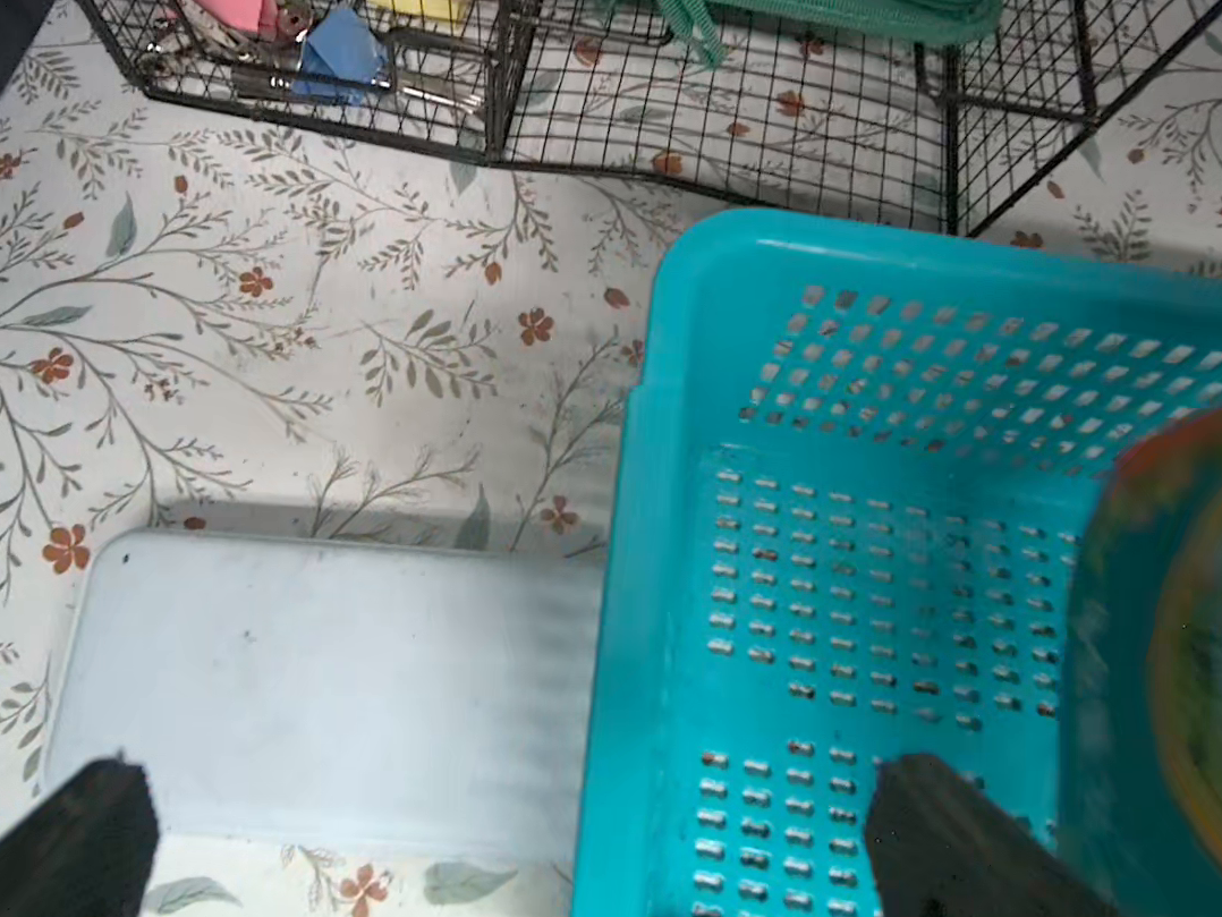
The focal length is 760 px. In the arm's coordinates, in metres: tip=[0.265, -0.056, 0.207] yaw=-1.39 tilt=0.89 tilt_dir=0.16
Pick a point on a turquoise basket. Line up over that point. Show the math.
Turquoise basket: at (891, 402)
Going straight down, the gripper lands at: (490, 753)
Offset right in the image ≈ 0.151 m
Offset up in the image ≈ 0.110 m
Image right, in the arm's axes = (cos(yaw), sin(yaw)) = (cos(-1.39), sin(-1.39)) = (0.180, -0.984)
Image up, in the arm's axes = (-sin(yaw), cos(yaw)) = (0.984, 0.180)
Move = offset right × image right + offset up × image up = 0.151 × (0.180, -0.984) + 0.110 × (0.984, 0.180) = (0.135, -0.129) m
Goal = tip + move = (0.265, -0.056) + (0.135, -0.129) = (0.400, -0.185) m
Distance to move = √(0.135² + (-0.129)²) = 0.187 m
Already lined up (within 0.02 m)? 0.187 ≥ 0.02, so no
